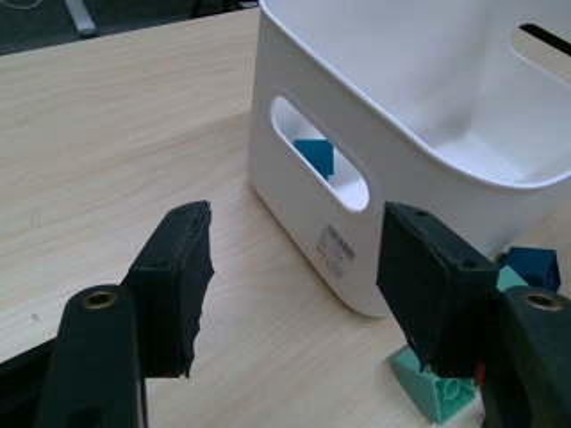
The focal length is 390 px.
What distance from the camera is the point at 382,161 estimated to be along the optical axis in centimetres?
17.2

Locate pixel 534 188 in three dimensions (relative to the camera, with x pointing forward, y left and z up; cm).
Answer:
(14.6, -9.1, 0.9)

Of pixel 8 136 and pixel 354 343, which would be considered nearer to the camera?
pixel 354 343

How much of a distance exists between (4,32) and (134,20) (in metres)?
0.502

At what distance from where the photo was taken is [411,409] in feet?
0.772

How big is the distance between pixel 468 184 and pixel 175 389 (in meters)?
0.187

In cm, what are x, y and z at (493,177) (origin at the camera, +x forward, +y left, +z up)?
(37.3, -19.4, 3.4)

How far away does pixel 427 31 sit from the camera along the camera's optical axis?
34.6 centimetres

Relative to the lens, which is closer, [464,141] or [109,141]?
[109,141]

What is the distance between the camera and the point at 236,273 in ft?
0.888

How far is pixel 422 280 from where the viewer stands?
0.246 ft

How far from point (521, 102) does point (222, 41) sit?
12.45 inches

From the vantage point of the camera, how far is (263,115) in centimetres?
24.5

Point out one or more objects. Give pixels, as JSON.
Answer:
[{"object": "block", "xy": [316, 156]}]

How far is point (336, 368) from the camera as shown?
0.796 ft

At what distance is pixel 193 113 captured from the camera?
365 millimetres

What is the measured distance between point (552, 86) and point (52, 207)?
0.409 metres

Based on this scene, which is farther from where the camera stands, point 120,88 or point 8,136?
point 120,88
